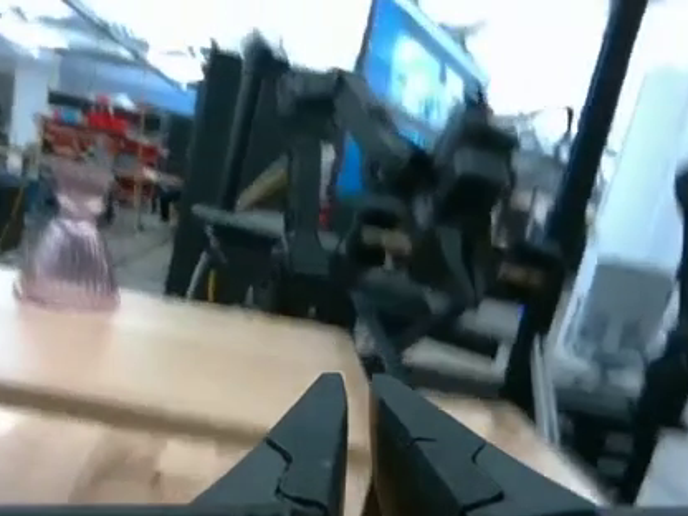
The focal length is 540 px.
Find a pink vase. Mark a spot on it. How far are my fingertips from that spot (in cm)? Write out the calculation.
Where the fingertips would meet: at (360, 396), depth ≈ 11.0 cm
Pink vase: at (65, 281), depth ≈ 35.6 cm
Ahead = object depth − fingertip depth = 35.6 − 11.0 = 24.6 cm
Right of the fingertips ≈ -17.4 cm
Down from the fingertips ≈ -3.3 cm
Total distance = √(ahead² + right² + down²) = √(24.6² + (-17.4)² + (-3.3)²) = 30.3 cm
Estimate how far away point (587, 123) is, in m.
0.693
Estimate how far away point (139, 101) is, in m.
3.872
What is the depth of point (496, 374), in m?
0.863
